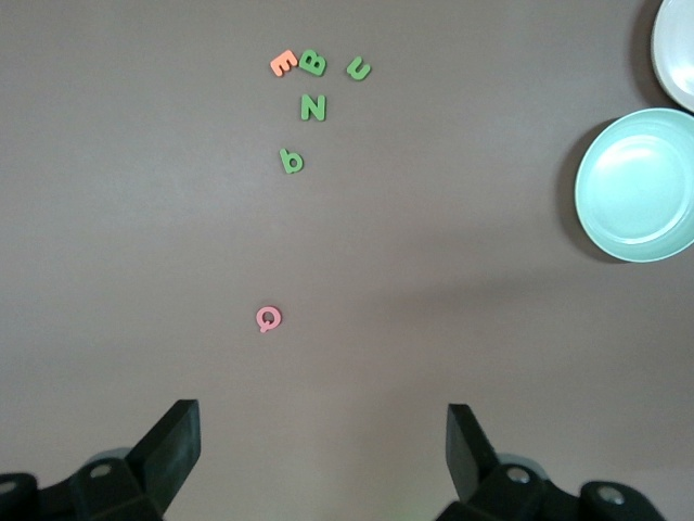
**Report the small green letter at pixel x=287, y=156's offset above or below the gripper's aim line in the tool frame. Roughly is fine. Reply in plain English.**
You'd move 17cm up.

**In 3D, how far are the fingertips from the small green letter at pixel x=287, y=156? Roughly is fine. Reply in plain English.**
About 44cm.

